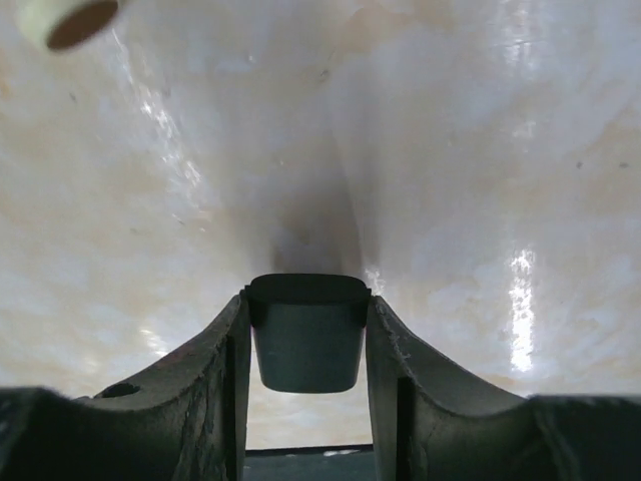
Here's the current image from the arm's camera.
The distance between the camera and the point at (102, 256) comes out to 16.5 cm.
The distance from the camera to the point at (354, 92) is 12.1 cm.
The real-world distance between the point at (633, 286) and the point at (102, 256) is approximately 19.5 cm.
The depth of the point at (418, 37) is 11.2 cm.
